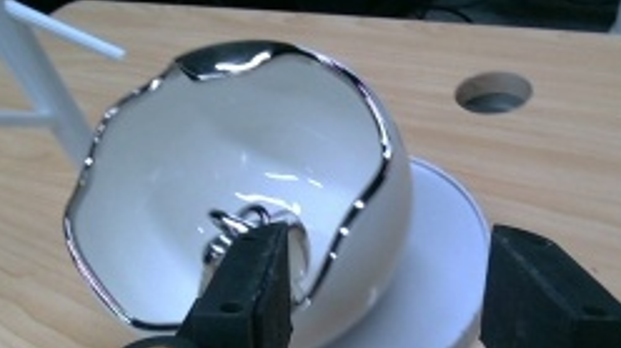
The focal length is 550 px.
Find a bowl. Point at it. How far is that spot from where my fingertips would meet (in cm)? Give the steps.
Where the fingertips would meet: pixel (387, 281), depth ≈ 11.2 cm
Bowl: pixel (251, 143), depth ≈ 26.5 cm
Forward = object depth - fingertip depth = 26.5 - 11.2 = 15.3 cm
Right of the fingertips ≈ -5.4 cm
Down from the fingertips ≈ -5.8 cm
Distance = √(forward² + right² + down²) = √(15.3² + (-5.4)² + (-5.8)²) = 17.2 cm
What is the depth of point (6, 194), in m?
0.397
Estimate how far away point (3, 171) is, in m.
0.420
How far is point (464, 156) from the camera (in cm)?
32.3
